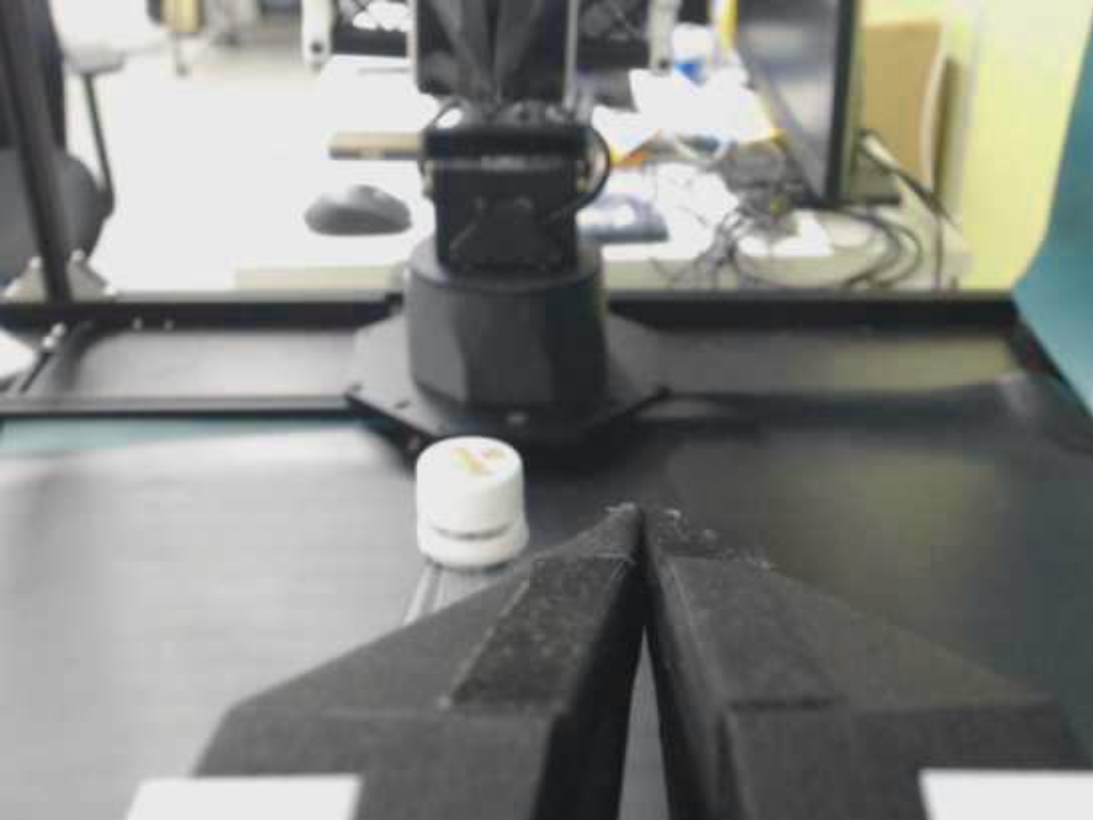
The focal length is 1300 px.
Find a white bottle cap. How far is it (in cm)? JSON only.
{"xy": [470, 496], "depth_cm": 37.2}
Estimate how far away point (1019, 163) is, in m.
2.261
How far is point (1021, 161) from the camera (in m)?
2.253
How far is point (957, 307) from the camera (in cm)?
100.2
